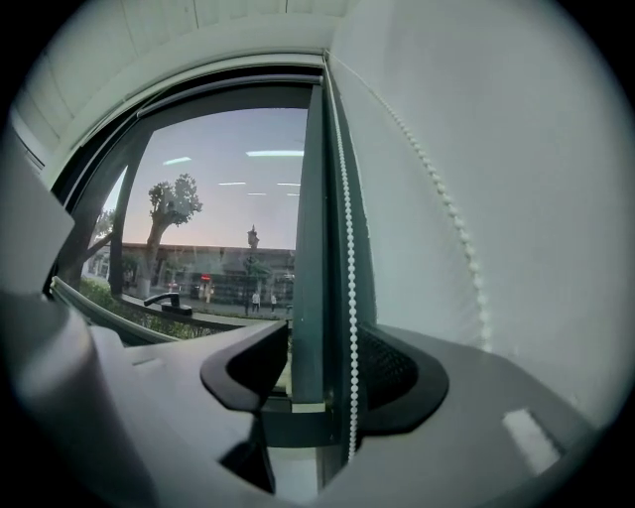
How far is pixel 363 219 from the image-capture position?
148 mm

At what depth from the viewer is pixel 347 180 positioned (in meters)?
0.164

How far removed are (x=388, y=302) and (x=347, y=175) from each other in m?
0.145

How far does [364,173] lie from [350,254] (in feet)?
0.323

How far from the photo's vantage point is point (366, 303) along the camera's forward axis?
0.392 feet

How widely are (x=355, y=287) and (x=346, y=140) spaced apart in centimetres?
20.8

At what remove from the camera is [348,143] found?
190 millimetres

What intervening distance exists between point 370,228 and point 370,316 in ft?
0.265

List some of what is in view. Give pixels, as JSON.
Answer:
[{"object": "white bead chain", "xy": [351, 289]}, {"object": "window handle", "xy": [168, 300]}]

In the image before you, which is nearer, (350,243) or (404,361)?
(404,361)

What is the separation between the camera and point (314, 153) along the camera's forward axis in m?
0.209

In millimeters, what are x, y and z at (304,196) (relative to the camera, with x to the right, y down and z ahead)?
(-22, -67, 179)

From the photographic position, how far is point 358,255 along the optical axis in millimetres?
135

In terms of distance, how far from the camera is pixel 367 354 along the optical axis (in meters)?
0.076

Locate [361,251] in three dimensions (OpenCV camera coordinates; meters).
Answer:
(0.037, 0.000, 0.136)

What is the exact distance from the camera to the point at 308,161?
20.2 cm
